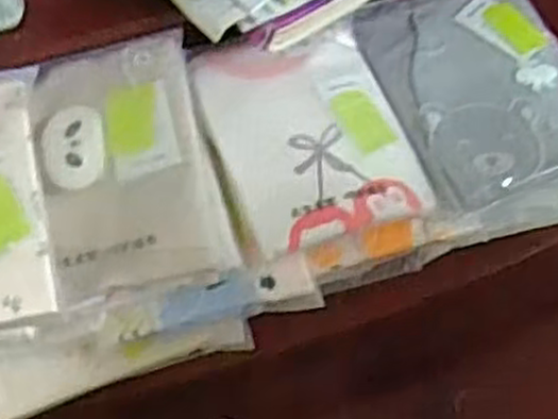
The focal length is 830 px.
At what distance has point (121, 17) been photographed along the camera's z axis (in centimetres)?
78.2

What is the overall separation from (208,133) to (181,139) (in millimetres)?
41

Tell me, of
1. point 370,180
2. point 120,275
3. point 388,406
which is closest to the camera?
point 120,275

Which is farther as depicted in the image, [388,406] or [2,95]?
[388,406]

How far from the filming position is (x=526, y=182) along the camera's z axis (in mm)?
775

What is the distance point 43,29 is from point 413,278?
1.410 feet

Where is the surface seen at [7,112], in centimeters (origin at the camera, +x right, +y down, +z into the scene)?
(-23.8, -8.5, 73.9)

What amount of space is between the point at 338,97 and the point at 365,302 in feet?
0.664

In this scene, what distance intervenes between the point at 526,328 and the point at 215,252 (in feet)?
1.875

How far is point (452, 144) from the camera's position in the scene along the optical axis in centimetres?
79.2

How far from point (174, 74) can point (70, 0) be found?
0.123 m

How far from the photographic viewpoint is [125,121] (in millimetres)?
759

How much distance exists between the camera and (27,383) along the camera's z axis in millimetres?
743

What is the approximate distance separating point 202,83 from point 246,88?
0.042 metres

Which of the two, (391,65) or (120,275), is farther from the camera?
(391,65)

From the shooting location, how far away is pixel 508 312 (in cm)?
114.0

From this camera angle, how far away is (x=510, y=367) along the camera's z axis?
3.477ft

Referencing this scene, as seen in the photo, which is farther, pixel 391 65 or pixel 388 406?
pixel 388 406

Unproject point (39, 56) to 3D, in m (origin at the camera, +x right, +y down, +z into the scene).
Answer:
(-0.220, -0.140, 0.776)

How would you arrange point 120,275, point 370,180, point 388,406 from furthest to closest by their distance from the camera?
point 388,406
point 370,180
point 120,275

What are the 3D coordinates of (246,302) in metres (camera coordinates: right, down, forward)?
(-0.029, 0.083, 0.739)

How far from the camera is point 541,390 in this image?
101.0 centimetres

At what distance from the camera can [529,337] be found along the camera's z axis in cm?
109.5
